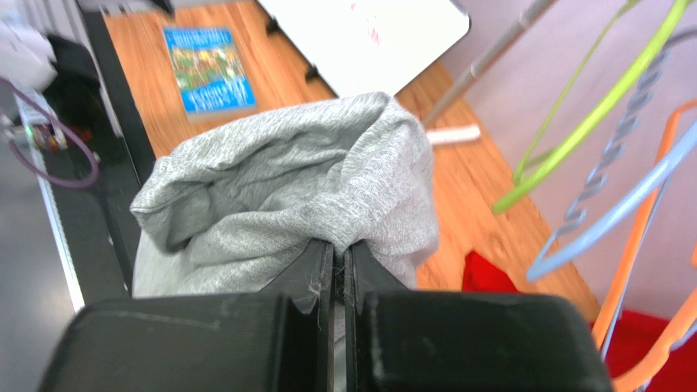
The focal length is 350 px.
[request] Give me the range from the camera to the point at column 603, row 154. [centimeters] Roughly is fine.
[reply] 64 cm
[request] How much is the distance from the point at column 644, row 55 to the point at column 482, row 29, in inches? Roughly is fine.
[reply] 21 in
